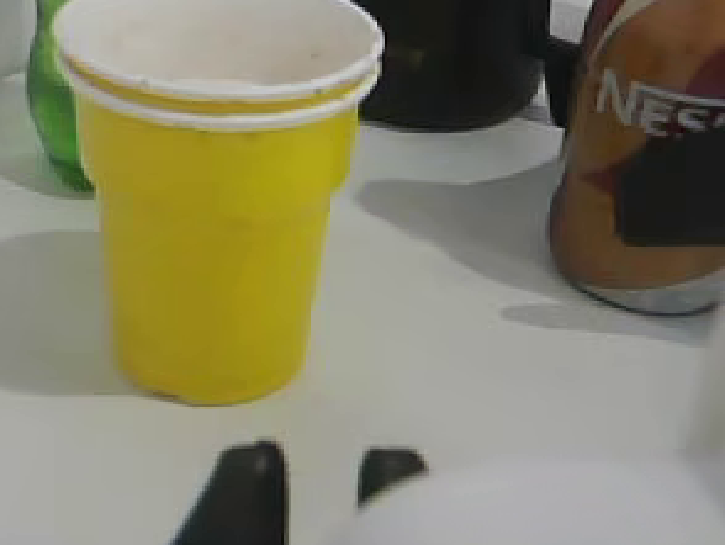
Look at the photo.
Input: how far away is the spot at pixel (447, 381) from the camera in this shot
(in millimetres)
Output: around 296 mm
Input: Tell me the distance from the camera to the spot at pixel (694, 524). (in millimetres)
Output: around 76 mm
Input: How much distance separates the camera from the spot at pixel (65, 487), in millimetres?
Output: around 251 mm
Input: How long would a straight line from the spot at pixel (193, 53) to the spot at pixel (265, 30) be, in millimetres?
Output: around 18 mm
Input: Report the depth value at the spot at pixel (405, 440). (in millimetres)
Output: around 275 mm
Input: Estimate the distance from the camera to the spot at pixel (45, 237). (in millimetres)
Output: around 334 mm
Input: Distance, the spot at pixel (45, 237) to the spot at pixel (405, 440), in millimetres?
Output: around 123 mm
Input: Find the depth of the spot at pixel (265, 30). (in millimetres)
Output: around 287 mm
